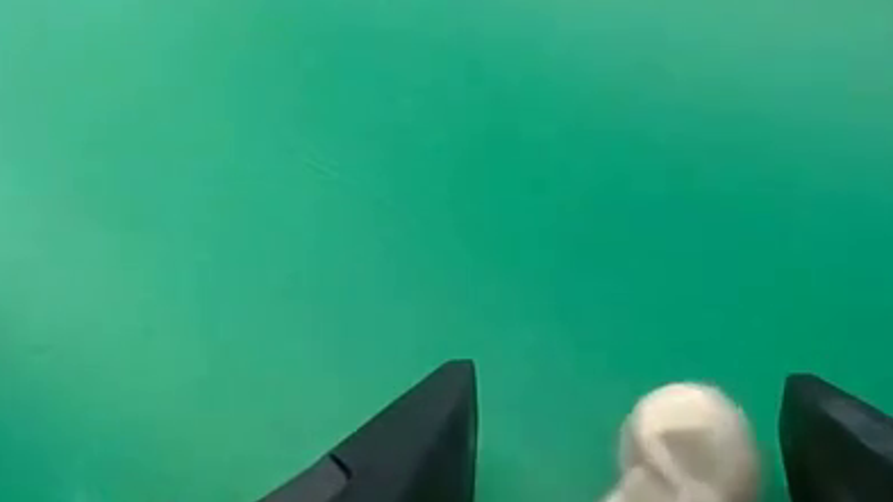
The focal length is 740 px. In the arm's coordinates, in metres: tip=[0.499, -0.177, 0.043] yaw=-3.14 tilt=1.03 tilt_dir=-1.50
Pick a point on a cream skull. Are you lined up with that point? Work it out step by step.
Cream skull: pixel (675, 494)
Going straight down, the gripper lands at: (634, 437)
Error right in the picture ~ 0.005 m
Error up in the picture ~ -0.012 m
Picture right, in the arm's axes = (cos(yaw), sin(yaw)) = (cos(-3.14), sin(-3.14)) = (-1.000, -0.002)
Picture up, in the arm's axes = (-sin(yaw), cos(yaw)) = (0.002, -1.000)
Move = error right * picture right + error up * picture up = 0.005 * (-1.000, -0.002) + (-0.012) * (0.002, -1.000) = (-0.005, 0.012) m
New position = tip + move = (0.499, -0.177) + (-0.005, 0.012) = (0.494, -0.165) m
Length of the move = sqrt((-0.005)**2 + 0.012**2) = 0.013 m
Lined up (within 0.02 m)? 0.013 < 0.02, so yes
